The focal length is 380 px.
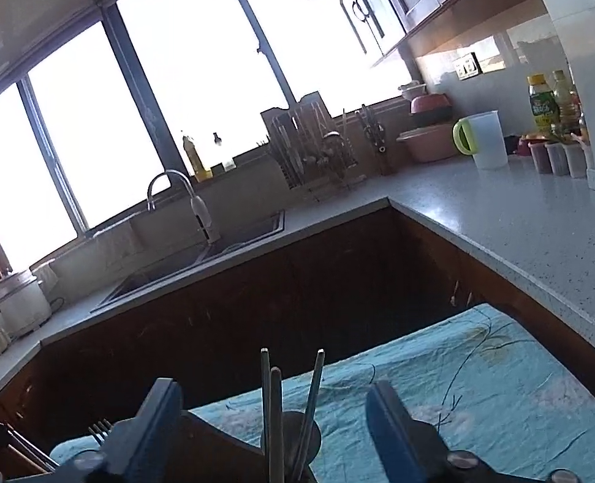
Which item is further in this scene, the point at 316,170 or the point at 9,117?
the point at 9,117

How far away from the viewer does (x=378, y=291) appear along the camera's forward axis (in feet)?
3.957

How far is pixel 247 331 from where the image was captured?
1.238 m

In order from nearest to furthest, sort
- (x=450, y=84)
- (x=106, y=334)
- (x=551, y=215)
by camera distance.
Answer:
(x=551, y=215)
(x=106, y=334)
(x=450, y=84)

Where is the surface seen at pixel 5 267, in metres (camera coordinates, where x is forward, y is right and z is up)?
(1.855, -1.825, -0.108)

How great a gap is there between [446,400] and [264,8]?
1.916m

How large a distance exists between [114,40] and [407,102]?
1.521 meters

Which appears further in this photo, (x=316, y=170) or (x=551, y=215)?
(x=316, y=170)

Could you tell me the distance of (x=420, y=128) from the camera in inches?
54.95

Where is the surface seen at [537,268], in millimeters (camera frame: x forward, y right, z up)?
(427, 318, -26)

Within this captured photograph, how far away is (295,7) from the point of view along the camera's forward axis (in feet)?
5.467

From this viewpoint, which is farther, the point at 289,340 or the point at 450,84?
the point at 450,84

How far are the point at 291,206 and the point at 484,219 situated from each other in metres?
1.043

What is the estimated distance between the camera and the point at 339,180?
4.974ft

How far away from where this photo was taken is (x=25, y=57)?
1596mm

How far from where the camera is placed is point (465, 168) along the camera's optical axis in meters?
1.119

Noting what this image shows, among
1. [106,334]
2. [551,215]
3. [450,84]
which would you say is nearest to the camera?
[551,215]

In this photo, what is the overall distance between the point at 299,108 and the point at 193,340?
0.968 meters

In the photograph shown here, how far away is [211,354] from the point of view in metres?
1.253

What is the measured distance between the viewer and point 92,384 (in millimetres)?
1266

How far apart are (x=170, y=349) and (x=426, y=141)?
1.232m

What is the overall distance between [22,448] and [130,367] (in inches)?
47.97

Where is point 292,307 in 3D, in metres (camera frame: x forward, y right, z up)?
(1.221, -0.015, -0.215)
